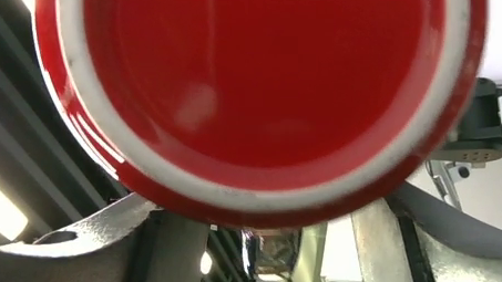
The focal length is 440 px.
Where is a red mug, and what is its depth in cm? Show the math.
Position in the image: (262, 11)
Opposite edges: (34, 25), (484, 25)
Apparent span = 484 - 34 = 450 px
Physical span ~ 7.9 cm
Depth = focal length * physical span / apparent span = 440 * 7.9 / 450 = 7.7 cm
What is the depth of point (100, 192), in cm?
233.6
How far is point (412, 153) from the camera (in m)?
0.078
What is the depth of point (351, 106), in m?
0.081
